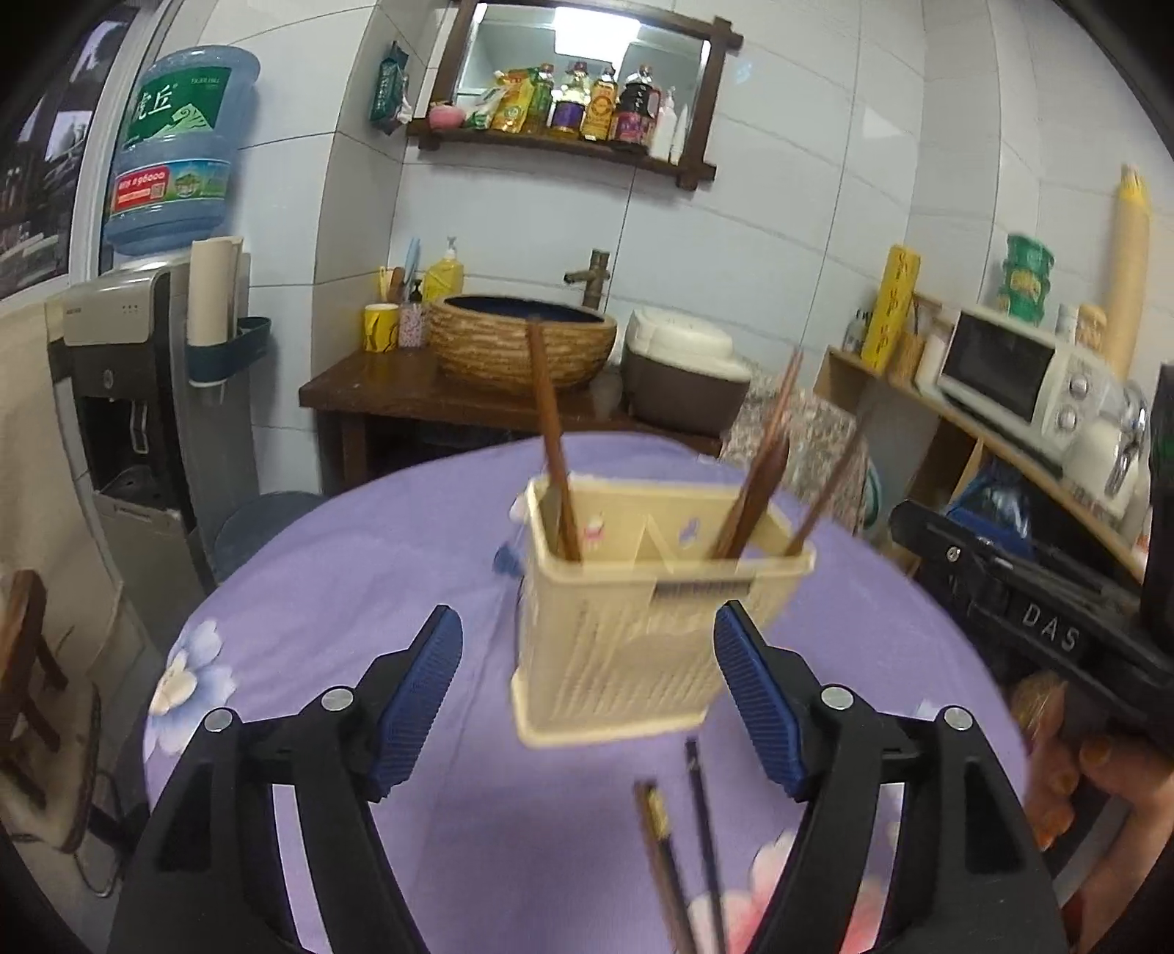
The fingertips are 17.1cm off the table.
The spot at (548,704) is 4.6cm above the table.
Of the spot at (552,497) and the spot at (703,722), the spot at (703,722) is lower.
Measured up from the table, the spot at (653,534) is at 12.4cm.
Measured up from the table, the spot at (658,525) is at 12.7cm.
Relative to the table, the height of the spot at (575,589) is 14.1cm.
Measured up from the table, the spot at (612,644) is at 10.4cm.
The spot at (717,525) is 12.8cm above the table.
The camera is 26.7cm above the table.
